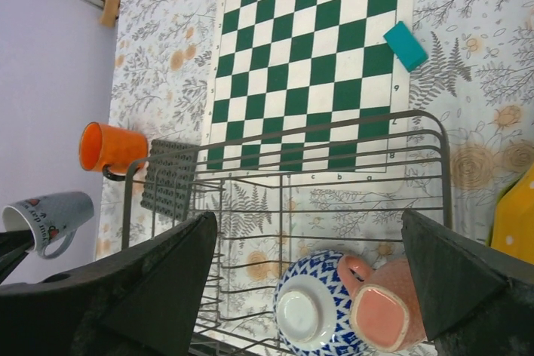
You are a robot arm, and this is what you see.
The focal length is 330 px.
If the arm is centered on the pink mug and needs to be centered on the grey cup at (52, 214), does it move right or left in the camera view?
left
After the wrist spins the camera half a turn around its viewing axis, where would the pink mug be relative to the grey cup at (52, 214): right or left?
left
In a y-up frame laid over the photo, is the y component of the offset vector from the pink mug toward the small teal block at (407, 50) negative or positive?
positive
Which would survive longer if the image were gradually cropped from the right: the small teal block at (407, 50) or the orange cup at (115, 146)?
the orange cup
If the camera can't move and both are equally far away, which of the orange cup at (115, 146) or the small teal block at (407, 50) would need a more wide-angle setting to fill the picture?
the orange cup
